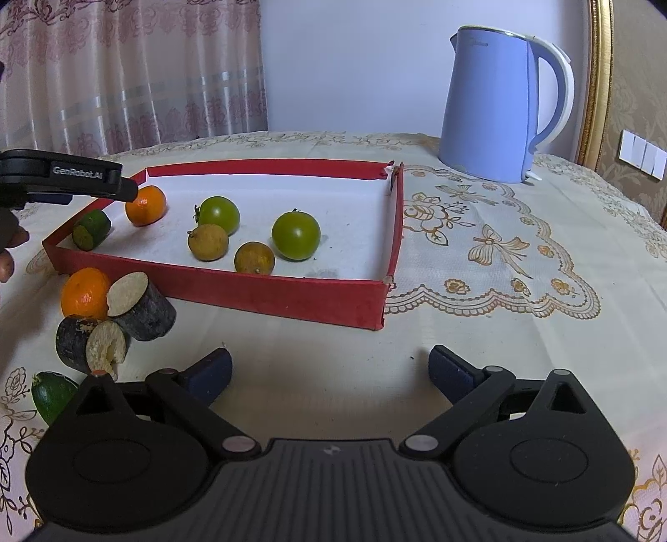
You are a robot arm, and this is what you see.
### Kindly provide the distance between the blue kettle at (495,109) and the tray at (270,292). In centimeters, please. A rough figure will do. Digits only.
39

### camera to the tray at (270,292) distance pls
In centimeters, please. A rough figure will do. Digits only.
17

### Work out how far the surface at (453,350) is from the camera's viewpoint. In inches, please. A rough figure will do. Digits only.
6

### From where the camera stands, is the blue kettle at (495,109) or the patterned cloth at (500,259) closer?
patterned cloth

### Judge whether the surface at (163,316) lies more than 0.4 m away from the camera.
no

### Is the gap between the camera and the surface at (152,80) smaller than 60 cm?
no

